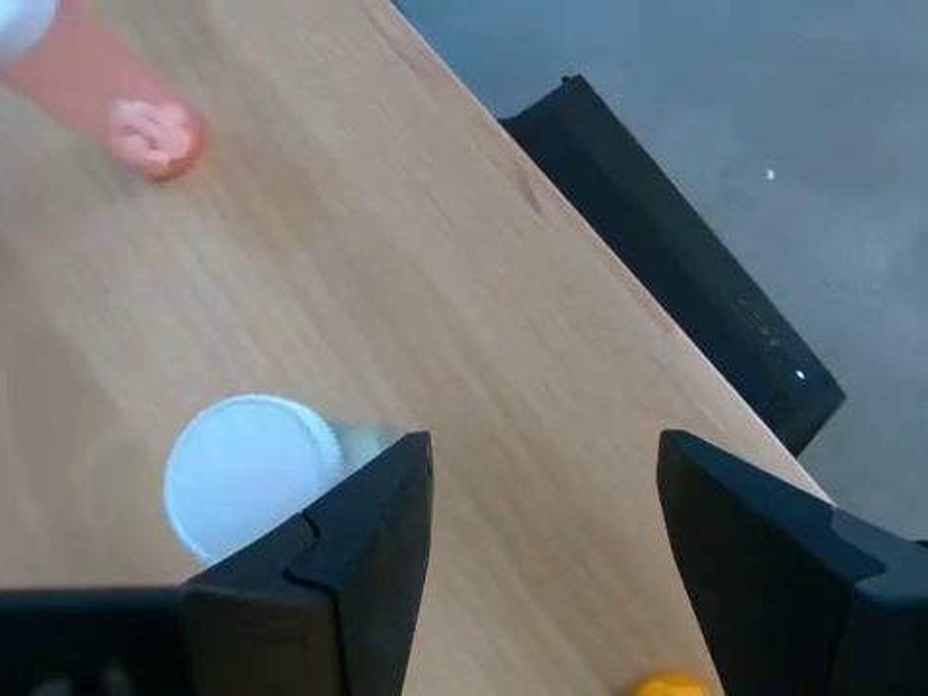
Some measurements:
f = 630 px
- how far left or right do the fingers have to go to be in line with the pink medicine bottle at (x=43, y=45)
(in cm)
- left: 9.6 cm
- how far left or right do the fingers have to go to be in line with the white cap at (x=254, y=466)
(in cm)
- left: 4.7 cm
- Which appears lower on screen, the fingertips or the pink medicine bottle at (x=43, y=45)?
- the fingertips
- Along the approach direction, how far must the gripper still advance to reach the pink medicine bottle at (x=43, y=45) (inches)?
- 1.3 in
